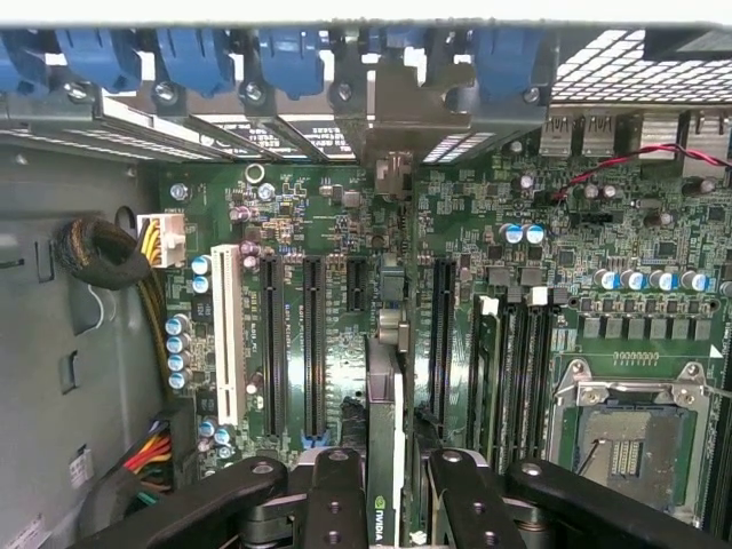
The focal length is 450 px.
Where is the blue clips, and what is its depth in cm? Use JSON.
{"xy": [196, 58], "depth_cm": 8.7}
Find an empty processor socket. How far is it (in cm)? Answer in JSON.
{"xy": [625, 447], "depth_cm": 22.4}
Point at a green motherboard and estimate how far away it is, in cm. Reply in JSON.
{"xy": [641, 246], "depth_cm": 21.0}
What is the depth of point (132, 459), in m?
0.19
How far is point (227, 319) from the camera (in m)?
0.21
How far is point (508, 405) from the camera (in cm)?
22.3
